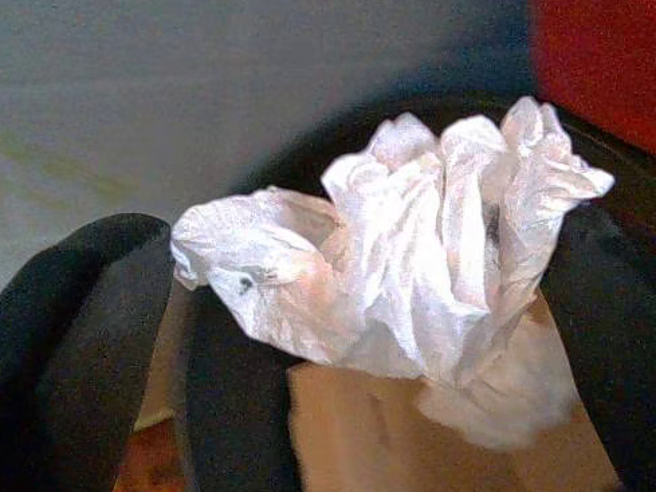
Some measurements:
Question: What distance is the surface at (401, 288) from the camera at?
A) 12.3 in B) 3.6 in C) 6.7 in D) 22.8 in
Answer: B

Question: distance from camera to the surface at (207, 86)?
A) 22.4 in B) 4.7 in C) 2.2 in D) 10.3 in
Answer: D

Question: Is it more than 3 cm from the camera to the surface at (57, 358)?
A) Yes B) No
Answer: A

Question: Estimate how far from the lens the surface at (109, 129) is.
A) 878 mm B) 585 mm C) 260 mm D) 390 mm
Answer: C

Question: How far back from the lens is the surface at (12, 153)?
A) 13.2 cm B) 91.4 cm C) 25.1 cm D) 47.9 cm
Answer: C

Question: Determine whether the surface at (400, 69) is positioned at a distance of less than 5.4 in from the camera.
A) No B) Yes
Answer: A

